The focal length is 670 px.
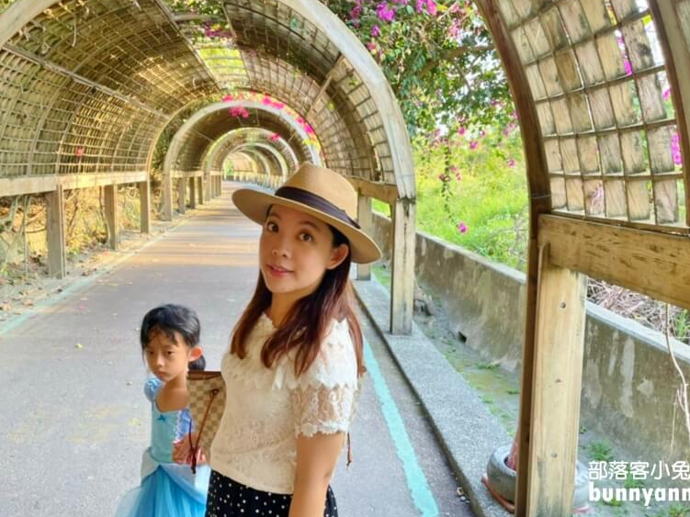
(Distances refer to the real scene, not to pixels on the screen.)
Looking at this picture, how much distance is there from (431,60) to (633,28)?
5.82 m

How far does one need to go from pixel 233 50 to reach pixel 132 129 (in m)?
3.23

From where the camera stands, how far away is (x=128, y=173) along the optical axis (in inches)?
583

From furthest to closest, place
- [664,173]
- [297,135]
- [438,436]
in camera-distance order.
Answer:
[297,135] > [438,436] > [664,173]

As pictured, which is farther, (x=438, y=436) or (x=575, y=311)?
(x=438, y=436)

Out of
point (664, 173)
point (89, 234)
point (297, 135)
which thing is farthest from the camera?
point (297, 135)

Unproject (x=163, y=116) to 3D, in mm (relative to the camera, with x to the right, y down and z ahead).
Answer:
(-4433, -3465, 16211)

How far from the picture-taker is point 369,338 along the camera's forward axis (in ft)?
24.0

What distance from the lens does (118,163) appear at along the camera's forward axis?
1403 cm

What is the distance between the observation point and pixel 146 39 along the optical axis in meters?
9.87

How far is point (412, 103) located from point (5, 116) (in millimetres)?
4783

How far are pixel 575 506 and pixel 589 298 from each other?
3583 millimetres

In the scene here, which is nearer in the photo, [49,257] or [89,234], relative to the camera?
[49,257]

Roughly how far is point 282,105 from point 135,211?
5.33m

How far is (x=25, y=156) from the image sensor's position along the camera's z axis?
8755 millimetres

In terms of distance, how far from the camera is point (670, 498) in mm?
3676

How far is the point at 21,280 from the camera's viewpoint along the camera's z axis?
30.5ft

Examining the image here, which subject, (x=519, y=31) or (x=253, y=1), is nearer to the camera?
(x=519, y=31)

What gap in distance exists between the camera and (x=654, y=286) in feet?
7.59

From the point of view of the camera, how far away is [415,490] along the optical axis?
151 inches

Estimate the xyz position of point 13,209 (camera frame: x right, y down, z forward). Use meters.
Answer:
(-4.44, -0.65, 8.77)

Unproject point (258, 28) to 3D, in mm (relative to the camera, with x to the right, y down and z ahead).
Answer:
(-1207, -3191, 9374)

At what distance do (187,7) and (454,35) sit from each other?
3733 mm
